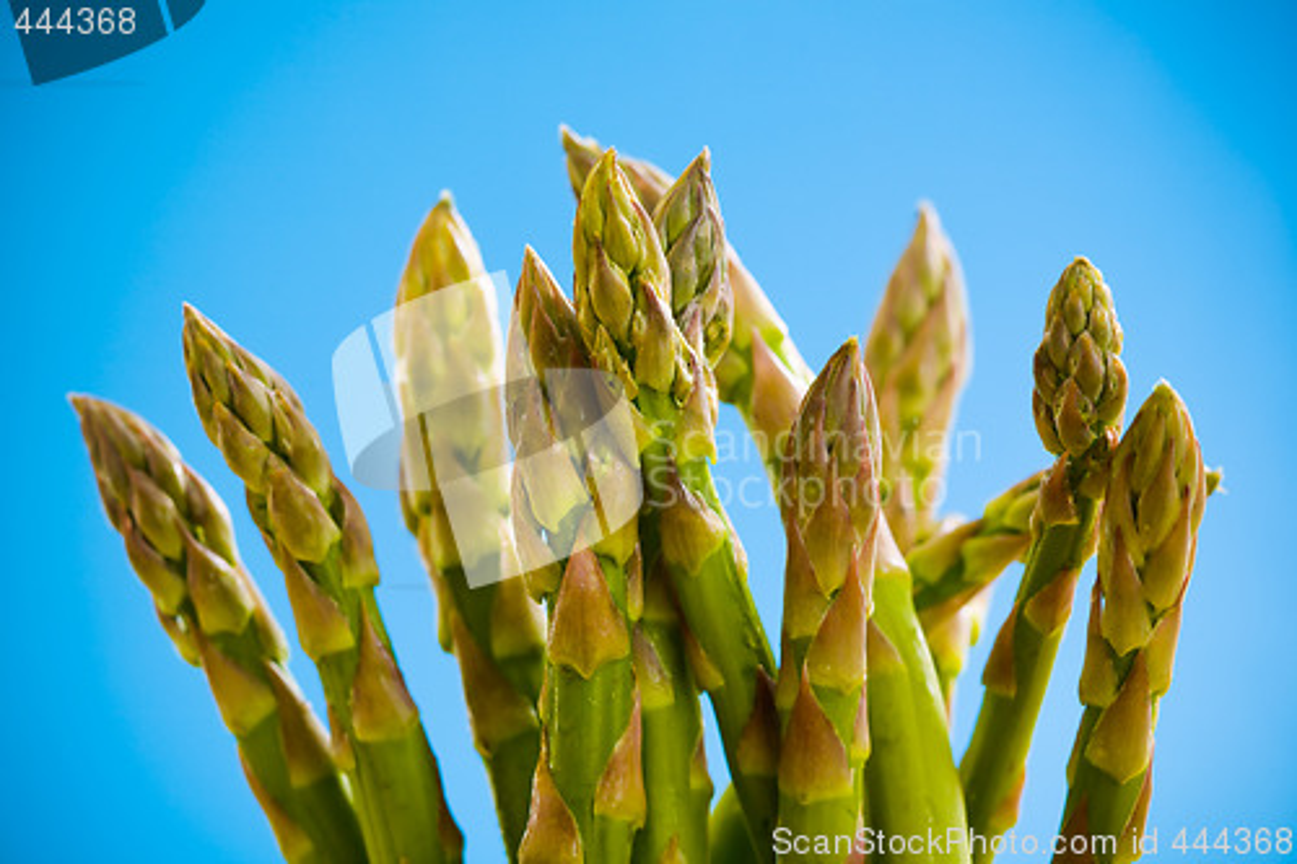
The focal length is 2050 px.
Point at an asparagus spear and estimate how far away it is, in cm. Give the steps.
Position in the image: (678, 473)
Opposite edges: (600, 162), (771, 852)
Apparent size = √((771 − 600)² + (852 − 162)²) = 711 px
Real size ≈ 10.5 cm
Depth = focal length × real size ÷ apparent size = 2050 × 10.5 ÷ 711 = 30.3 cm
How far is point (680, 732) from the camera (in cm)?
30.0
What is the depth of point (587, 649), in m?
0.288
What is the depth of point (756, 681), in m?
0.303
